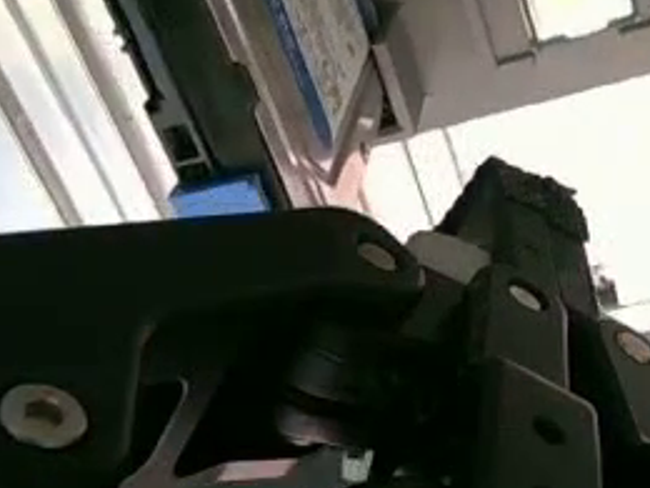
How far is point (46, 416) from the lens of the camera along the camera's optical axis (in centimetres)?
7.8

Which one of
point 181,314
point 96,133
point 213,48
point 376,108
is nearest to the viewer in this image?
point 181,314

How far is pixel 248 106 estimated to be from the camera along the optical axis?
208 millimetres

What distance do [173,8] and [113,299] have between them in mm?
120

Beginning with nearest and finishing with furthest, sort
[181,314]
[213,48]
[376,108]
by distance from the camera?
[181,314] < [213,48] < [376,108]

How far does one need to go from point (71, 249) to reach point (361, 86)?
20.8 centimetres

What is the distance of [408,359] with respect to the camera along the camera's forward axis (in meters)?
0.114

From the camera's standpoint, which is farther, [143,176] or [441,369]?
[143,176]

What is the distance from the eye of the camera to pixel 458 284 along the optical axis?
5.10 inches

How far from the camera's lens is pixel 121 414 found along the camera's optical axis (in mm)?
81

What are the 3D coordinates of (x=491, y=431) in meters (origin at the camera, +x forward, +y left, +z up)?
(0.091, -0.016, -0.018)

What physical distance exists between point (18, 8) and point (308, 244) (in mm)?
295

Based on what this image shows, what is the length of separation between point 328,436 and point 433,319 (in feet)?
0.063

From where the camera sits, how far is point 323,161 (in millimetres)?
242

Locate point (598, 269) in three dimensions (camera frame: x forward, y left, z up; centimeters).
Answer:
(38.9, -11.0, -1.0)

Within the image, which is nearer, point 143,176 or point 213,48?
point 213,48

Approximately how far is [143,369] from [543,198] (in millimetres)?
87

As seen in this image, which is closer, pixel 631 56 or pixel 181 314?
pixel 181 314

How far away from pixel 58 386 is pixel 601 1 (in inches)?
10.84

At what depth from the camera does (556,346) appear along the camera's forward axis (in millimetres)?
117

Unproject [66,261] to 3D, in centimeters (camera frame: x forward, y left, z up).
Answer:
(9.5, 2.3, -0.2)

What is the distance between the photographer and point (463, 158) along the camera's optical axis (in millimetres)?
375

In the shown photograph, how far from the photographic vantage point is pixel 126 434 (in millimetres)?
80
